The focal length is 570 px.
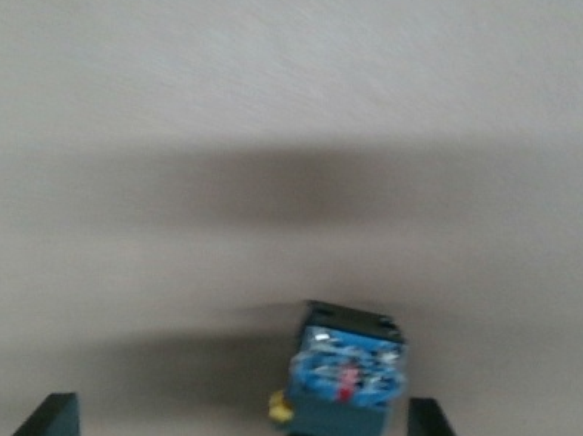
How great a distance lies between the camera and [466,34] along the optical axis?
7.65 inches

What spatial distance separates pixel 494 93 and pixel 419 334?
0.091m

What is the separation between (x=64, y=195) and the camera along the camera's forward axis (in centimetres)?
20.7

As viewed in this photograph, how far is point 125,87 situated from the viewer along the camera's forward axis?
19.9 cm

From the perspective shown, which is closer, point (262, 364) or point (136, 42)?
point (136, 42)

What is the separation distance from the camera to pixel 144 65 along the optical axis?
19.8 centimetres

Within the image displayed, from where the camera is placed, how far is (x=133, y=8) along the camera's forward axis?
19.4 cm

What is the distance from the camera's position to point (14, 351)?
21.8 cm

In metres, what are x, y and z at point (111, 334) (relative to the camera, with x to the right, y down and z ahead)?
(-0.068, 0.044, 0.216)

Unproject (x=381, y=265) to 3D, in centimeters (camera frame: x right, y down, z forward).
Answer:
(3.3, 1.7, 21.0)

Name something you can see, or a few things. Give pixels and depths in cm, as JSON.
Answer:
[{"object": "button", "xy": [338, 417], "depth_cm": 19.0}]

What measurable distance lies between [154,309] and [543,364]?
0.483ft

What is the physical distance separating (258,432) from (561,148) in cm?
15.4

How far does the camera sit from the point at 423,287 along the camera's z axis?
0.693 feet

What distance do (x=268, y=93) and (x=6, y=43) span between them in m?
0.094

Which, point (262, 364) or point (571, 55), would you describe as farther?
point (262, 364)

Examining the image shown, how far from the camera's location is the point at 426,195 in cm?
20.5
